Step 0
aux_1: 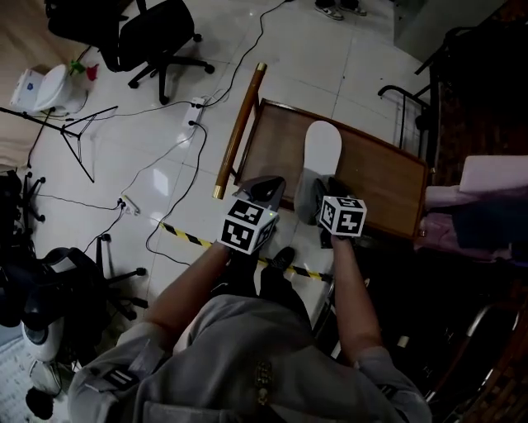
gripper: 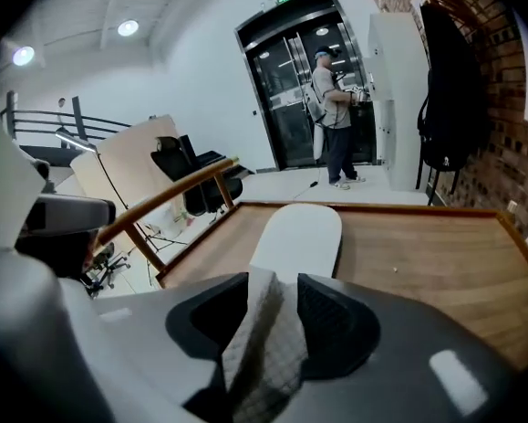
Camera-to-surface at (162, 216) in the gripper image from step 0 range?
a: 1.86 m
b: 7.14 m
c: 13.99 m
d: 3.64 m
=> a
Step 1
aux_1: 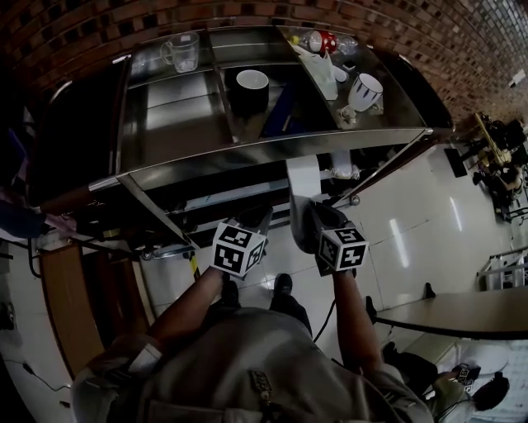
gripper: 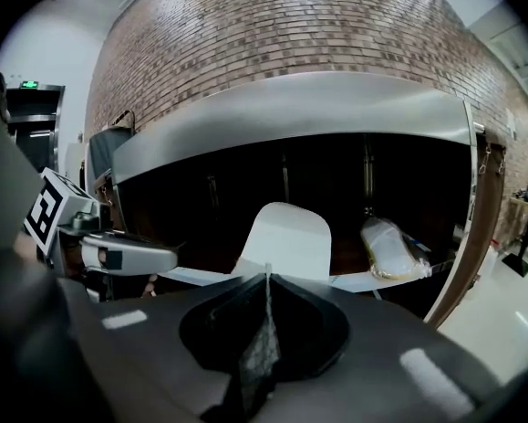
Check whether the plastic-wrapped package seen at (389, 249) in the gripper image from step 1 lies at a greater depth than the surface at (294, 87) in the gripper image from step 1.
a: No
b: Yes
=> b
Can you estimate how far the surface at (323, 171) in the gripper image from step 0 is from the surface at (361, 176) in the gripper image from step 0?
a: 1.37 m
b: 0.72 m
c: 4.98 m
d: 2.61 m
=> b
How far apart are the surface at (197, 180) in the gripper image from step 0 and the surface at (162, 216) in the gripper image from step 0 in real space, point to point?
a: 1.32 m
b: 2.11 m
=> b
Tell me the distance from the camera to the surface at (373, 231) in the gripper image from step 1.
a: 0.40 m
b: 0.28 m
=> b
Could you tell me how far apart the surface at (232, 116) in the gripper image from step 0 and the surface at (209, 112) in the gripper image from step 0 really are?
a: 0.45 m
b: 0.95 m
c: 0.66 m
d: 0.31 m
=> c
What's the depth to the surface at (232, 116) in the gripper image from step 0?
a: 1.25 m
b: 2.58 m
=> b
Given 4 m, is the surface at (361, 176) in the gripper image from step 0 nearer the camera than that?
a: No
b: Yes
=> b
